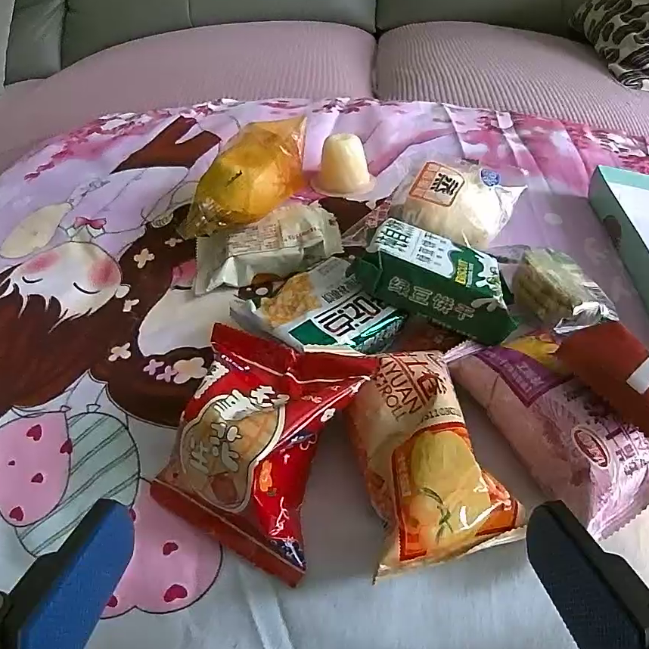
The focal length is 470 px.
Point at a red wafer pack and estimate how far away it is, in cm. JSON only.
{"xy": [235, 477], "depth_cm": 14.9}
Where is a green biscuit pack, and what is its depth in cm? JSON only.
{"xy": [411, 268], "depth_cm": 18.9}
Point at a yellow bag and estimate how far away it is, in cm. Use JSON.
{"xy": [256, 173], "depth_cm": 23.5}
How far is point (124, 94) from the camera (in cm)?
52.4
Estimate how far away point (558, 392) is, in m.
0.162
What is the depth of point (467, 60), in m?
0.523
